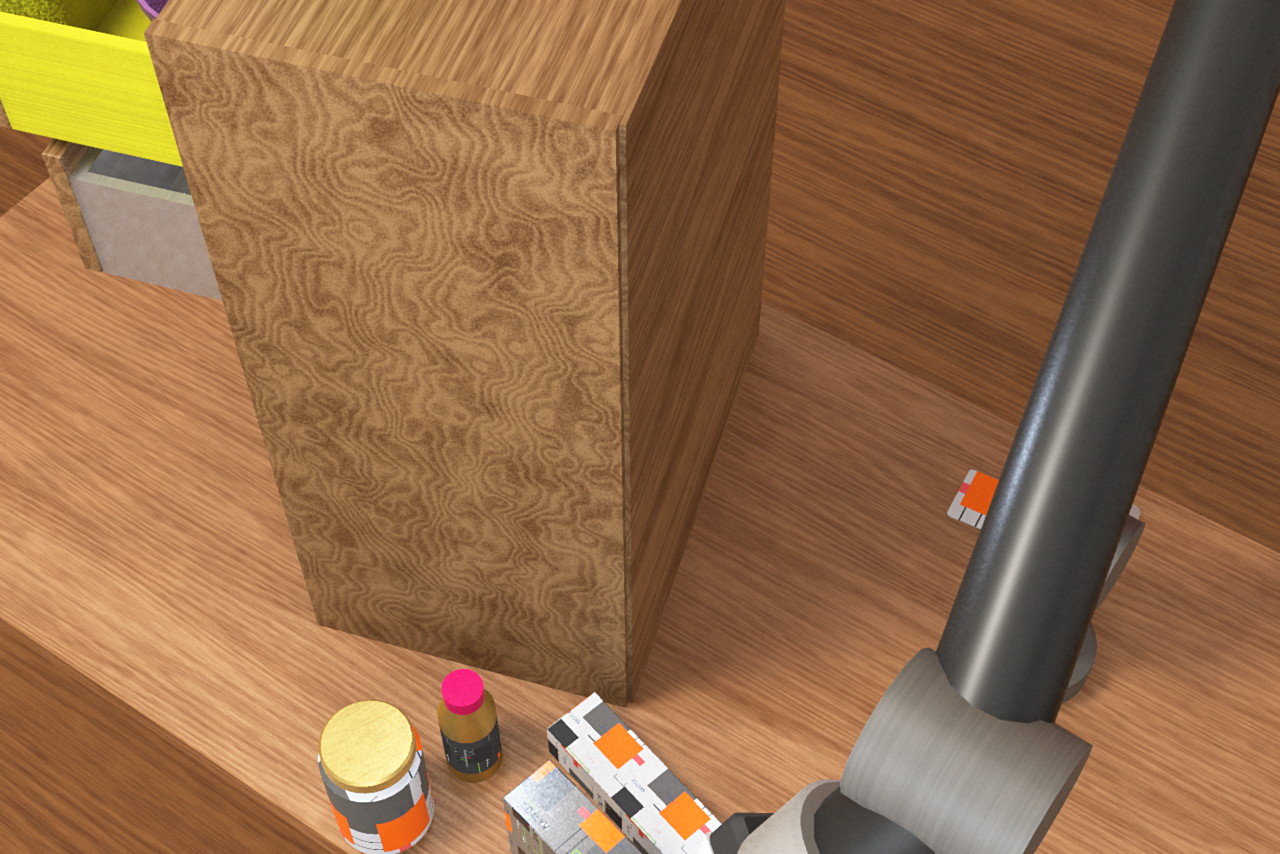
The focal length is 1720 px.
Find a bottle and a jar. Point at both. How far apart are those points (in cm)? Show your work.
Bottle: pixel (469, 727), depth ≈ 123.2 cm
Jar: pixel (376, 777), depth ≈ 117.2 cm
Gap in the image plane ≈ 6.2 cm
Depth gap = 123.2 − 117.2 = 6.0 cm
Distance = √(gap in the image plane² + depth gap²) = √(6.2² + 6.0²) = 8.6 cm
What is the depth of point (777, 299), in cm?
271.8
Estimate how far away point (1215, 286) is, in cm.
273.2
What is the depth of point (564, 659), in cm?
130.2
